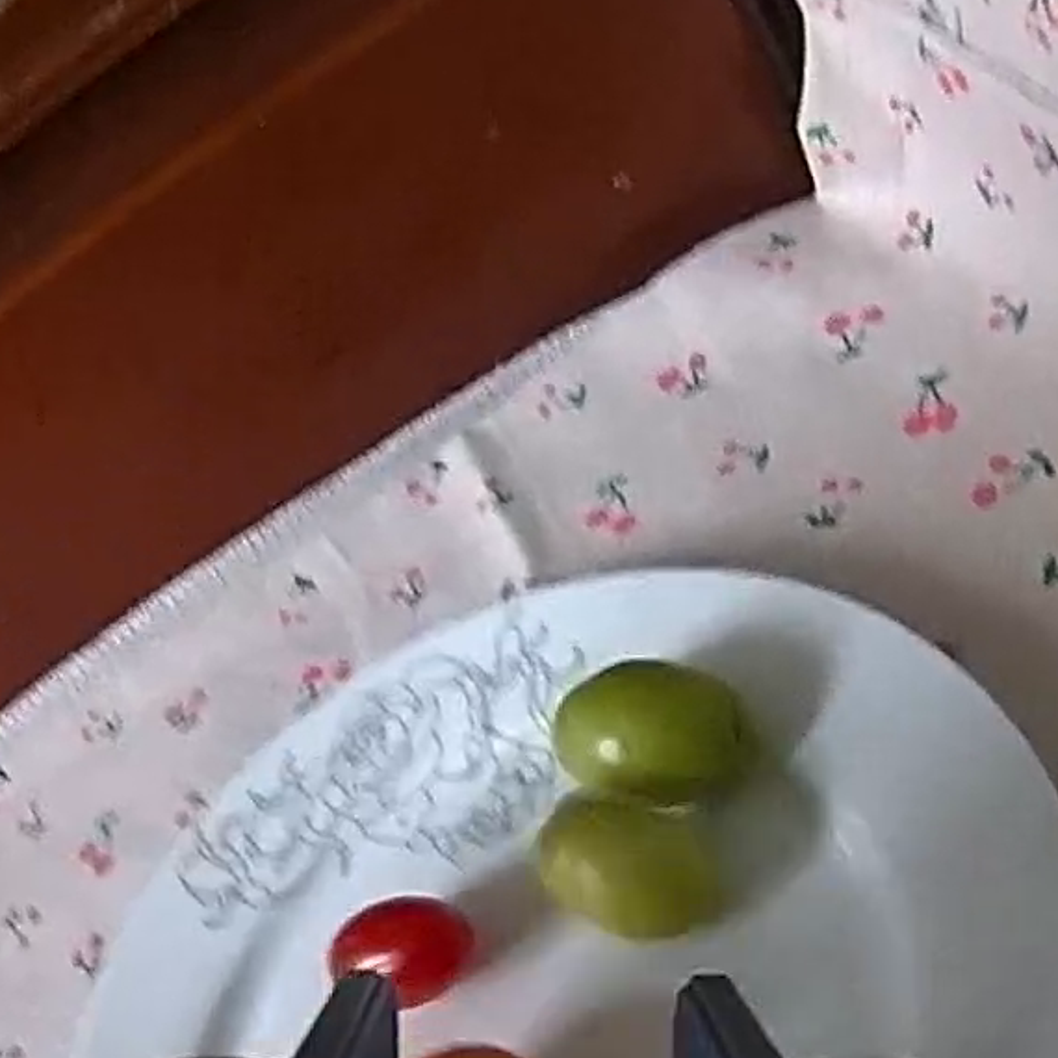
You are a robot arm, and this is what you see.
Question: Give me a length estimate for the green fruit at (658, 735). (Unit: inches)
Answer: ~1.4 inches

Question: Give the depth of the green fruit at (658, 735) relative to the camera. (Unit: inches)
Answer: ~9.4 inches

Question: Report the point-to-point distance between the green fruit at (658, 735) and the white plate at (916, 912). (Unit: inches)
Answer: ~2.2 inches

